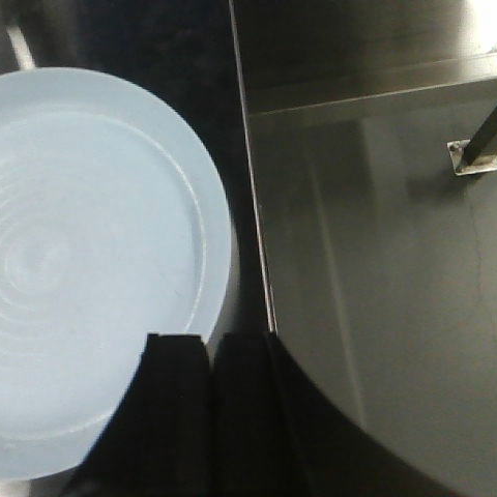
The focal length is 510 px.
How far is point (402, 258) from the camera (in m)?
1.01
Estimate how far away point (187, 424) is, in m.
0.08
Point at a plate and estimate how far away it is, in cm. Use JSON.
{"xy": [54, 216], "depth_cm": 24.6}
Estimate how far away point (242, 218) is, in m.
0.23
